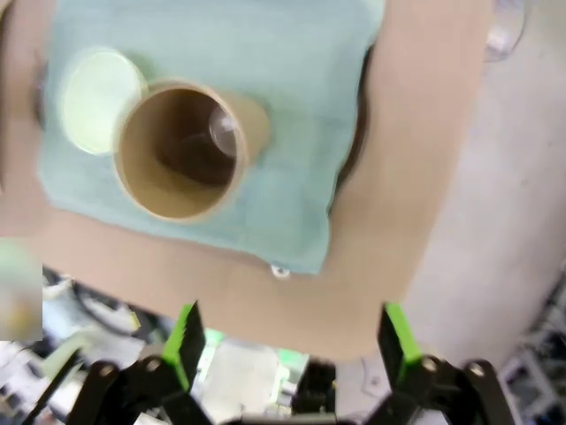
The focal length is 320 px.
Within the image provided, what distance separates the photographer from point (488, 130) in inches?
42.50

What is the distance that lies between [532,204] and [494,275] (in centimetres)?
38.5

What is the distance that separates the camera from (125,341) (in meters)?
0.68

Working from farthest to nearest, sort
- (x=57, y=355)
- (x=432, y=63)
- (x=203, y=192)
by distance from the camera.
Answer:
(x=57, y=355)
(x=432, y=63)
(x=203, y=192)

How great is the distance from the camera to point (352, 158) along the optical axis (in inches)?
11.84

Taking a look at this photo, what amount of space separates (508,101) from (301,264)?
1.22 metres

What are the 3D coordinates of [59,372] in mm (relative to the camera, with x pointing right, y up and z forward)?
(-517, -346, 539)

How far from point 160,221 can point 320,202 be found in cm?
19.0

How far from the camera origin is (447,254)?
1.28m

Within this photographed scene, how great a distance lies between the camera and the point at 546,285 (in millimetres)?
1267

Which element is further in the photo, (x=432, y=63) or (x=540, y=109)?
(x=540, y=109)

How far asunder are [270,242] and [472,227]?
47.06 inches

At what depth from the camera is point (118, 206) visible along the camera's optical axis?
363 mm

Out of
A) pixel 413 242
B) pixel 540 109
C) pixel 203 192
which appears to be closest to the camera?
pixel 203 192

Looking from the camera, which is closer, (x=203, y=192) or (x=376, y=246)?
(x=203, y=192)

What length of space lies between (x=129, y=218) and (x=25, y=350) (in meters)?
0.86

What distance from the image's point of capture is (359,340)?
41.1 cm

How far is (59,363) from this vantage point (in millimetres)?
578

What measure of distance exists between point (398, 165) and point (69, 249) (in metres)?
0.48

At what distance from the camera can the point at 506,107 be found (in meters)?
1.03

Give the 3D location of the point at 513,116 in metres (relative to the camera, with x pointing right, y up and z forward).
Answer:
(0.926, 0.424, 1.038)

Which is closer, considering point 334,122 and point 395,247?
point 334,122

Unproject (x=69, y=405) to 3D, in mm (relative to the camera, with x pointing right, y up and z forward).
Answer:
(-737, -626, 775)
